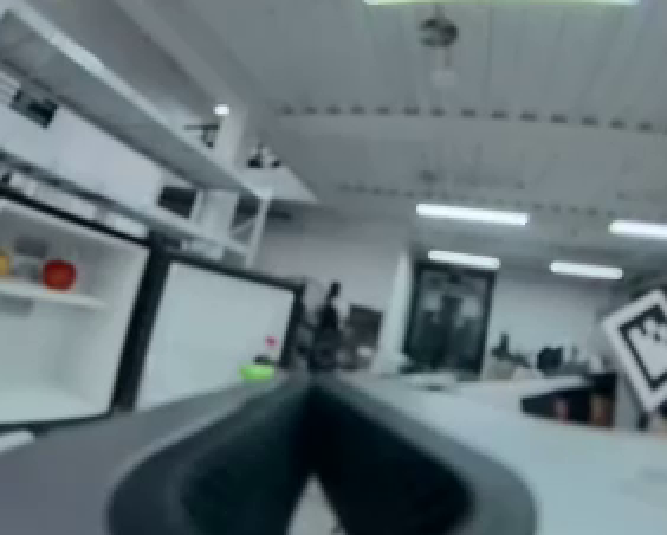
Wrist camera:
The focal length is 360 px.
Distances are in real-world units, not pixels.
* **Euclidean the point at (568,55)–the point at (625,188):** 232 centimeters
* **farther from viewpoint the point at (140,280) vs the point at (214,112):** The point at (214,112)
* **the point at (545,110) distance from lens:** 236 centimeters
